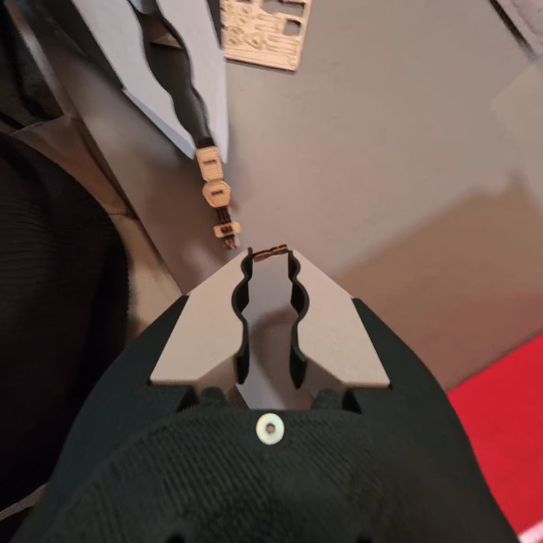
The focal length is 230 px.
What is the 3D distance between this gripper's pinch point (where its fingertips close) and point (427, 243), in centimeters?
15.1

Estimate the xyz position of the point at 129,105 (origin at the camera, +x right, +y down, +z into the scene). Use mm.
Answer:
(-130, -153, 209)

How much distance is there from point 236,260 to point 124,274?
0.670ft

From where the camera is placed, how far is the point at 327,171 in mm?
208

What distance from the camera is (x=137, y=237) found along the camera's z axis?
0.282 m

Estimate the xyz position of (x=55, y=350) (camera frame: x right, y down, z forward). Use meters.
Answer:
(-0.182, 0.067, 0.191)

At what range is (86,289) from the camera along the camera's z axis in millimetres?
213

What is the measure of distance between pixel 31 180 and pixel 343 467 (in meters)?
0.337

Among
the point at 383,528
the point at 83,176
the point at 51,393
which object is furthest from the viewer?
the point at 83,176

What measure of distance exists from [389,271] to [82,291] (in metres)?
0.280

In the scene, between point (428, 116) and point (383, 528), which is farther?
point (428, 116)

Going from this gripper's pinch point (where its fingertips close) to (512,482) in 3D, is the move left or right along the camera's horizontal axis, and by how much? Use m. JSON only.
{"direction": "right", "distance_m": 0.123}

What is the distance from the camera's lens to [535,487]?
10.9 cm

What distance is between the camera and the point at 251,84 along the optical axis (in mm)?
212

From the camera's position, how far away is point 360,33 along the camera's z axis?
0.702 ft

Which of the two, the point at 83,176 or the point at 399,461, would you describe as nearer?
the point at 399,461

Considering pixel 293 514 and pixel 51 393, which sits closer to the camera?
pixel 293 514

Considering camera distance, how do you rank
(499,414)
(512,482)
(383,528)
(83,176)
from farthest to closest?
(83,176)
(499,414)
(512,482)
(383,528)

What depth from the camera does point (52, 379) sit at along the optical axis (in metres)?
0.192

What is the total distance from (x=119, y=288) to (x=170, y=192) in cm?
12.6

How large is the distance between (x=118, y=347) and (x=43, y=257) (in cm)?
11.5

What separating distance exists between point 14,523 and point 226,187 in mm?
289

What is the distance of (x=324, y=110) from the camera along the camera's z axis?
21.1cm

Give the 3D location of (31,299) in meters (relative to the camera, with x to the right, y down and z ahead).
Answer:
(-0.188, 0.022, 0.179)

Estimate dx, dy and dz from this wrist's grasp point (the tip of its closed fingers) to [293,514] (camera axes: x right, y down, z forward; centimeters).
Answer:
(0.4, 5.6, -11.4)

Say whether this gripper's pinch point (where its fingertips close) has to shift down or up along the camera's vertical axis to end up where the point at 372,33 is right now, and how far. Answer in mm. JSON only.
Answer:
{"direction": "up", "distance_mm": 209}

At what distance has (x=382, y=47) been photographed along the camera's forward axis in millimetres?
213
